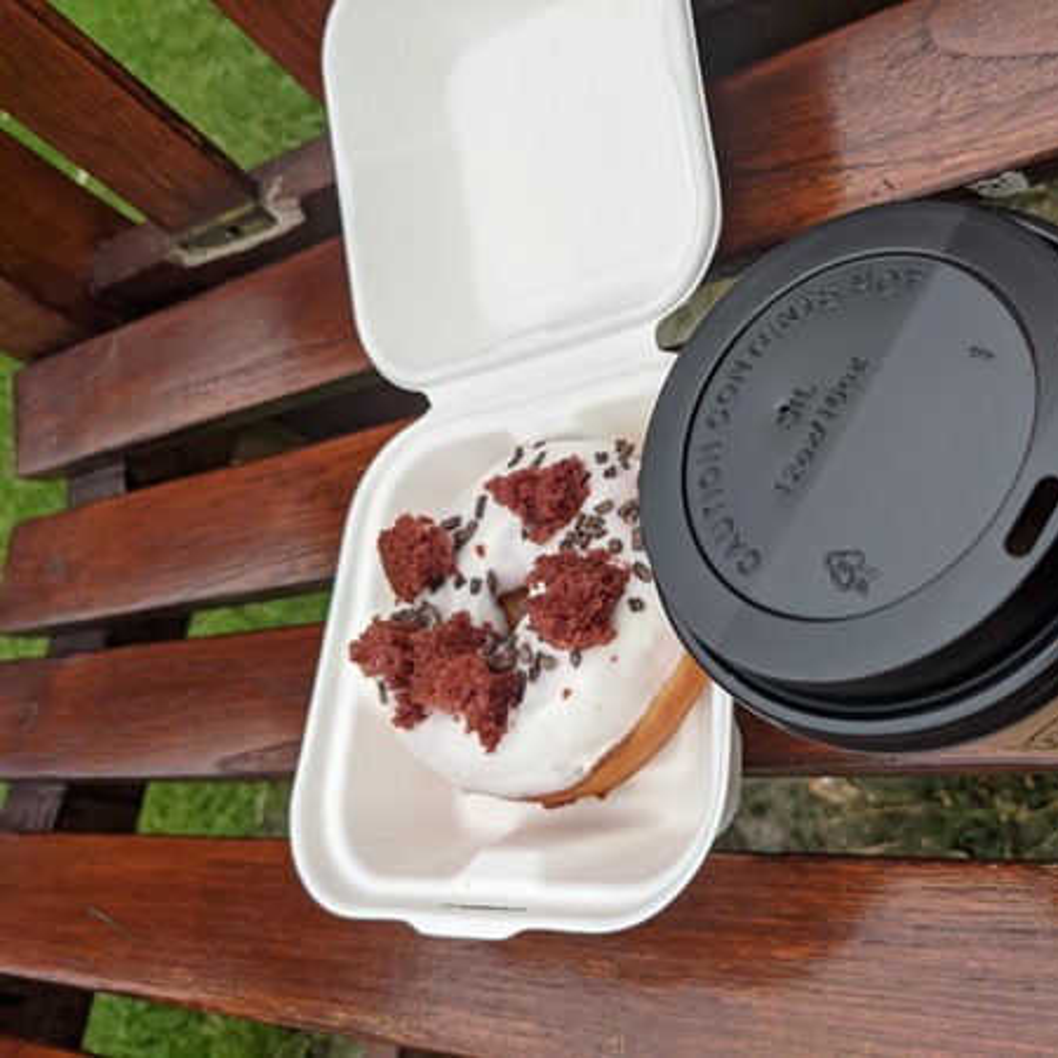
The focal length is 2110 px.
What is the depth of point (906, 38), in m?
0.468
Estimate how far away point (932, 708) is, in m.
0.338
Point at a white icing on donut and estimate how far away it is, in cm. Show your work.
Position in the image: (591, 682)
Opposite edges: (525, 795), (586, 443)
Size in the image = √((586 - 525)² + (795 - 443)²) = 357 px
Real size ≈ 7.5 cm
Depth = focal length · real size / size in the image = 2110 · 7.5 / 357 = 44.3 cm
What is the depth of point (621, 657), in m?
0.436
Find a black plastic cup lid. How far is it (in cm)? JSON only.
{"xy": [915, 476], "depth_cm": 33.7}
